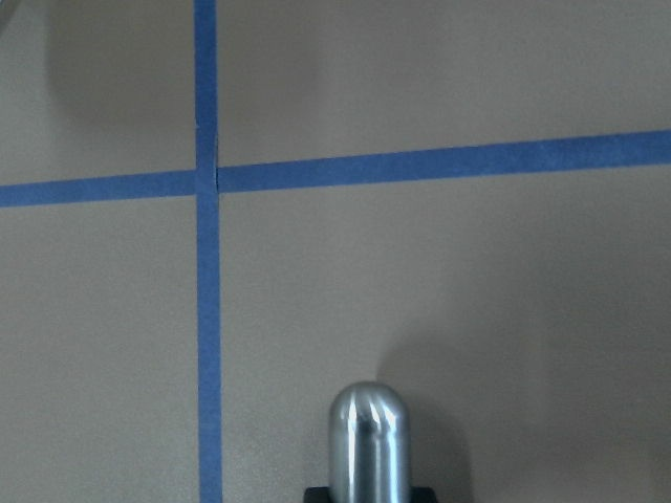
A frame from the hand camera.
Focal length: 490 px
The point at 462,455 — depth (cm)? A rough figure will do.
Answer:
15 cm
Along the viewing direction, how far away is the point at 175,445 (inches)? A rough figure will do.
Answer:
7 in
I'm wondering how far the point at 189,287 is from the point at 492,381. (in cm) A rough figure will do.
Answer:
11 cm
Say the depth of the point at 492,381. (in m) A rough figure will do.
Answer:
0.15 m
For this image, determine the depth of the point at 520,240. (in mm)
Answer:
150 mm
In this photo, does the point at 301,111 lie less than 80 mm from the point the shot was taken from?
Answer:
no
